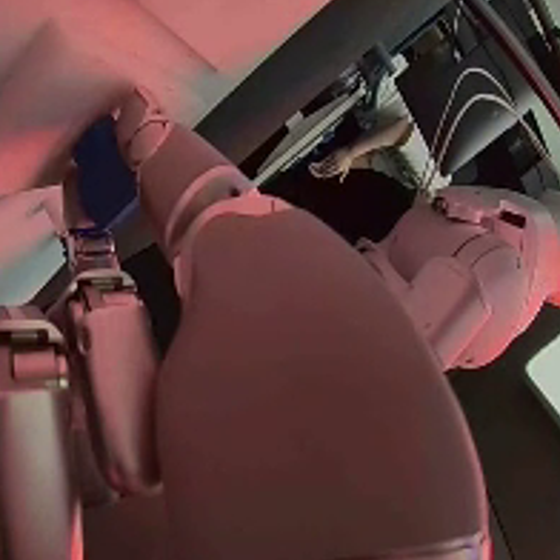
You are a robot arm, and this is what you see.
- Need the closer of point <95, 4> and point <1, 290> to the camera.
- Point <95, 4>.
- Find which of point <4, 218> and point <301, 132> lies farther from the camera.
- Point <301, 132>.
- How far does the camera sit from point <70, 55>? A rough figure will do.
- 85 mm.
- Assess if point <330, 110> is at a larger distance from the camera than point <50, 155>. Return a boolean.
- True
